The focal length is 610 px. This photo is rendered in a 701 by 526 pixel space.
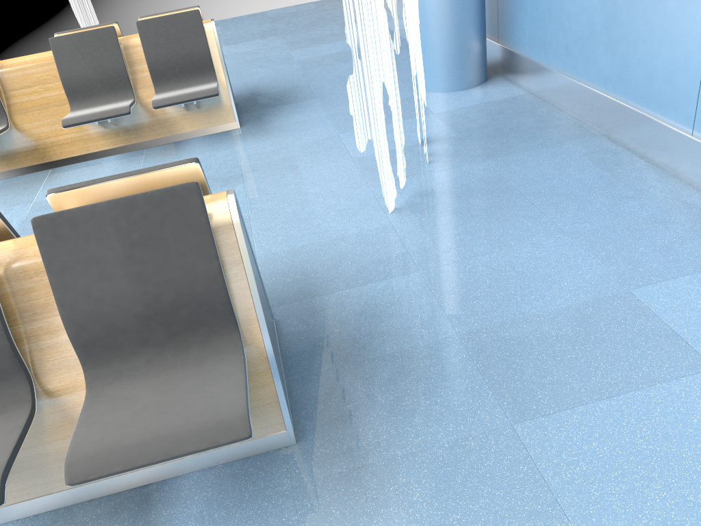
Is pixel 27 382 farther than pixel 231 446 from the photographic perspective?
No

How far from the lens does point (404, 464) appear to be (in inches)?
75.9

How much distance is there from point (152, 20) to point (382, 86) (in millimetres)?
2509

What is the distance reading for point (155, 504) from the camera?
1.94 meters

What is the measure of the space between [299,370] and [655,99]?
7.97 feet

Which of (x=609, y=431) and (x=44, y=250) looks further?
(x=609, y=431)

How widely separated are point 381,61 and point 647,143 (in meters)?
1.59

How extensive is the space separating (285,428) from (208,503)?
0.33 metres

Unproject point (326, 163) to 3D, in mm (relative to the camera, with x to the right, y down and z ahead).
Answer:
(-163, -666, 4060)

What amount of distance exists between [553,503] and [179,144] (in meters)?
4.00

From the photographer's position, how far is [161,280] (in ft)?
5.99

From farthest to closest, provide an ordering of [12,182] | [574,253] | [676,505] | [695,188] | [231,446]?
[12,182], [695,188], [574,253], [231,446], [676,505]

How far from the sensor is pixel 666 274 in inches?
99.7

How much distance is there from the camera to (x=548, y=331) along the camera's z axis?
92.4 inches

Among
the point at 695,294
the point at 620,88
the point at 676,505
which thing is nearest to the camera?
the point at 676,505

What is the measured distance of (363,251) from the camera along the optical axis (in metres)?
3.04

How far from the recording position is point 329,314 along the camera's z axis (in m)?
2.65

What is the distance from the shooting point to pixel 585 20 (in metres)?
3.74

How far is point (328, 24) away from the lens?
793 centimetres

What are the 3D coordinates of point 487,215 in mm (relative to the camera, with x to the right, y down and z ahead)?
(715, -248, 3163)

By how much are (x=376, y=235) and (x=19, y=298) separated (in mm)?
1755

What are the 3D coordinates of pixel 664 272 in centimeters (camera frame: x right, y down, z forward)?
(131, 4, 254)

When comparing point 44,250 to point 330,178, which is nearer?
point 44,250
